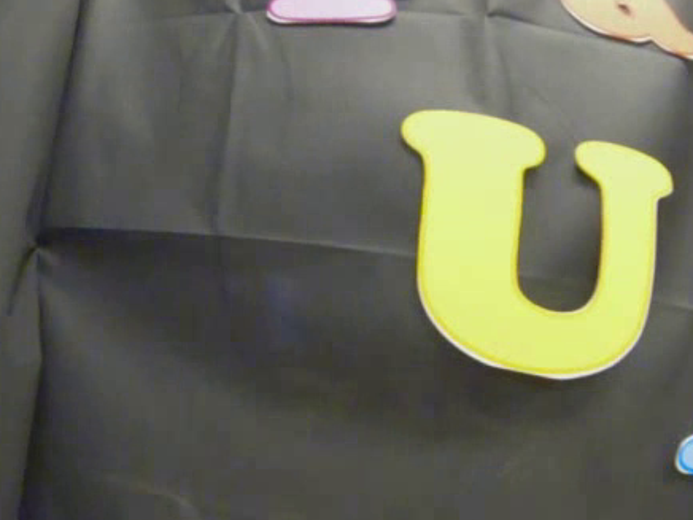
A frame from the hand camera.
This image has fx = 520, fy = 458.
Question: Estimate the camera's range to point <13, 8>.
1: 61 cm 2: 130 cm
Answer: 1

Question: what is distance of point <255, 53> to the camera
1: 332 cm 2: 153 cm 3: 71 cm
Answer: 3

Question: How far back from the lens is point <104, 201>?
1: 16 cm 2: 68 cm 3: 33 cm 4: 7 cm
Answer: 2

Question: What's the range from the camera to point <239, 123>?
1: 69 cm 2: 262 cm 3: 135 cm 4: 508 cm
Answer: 1

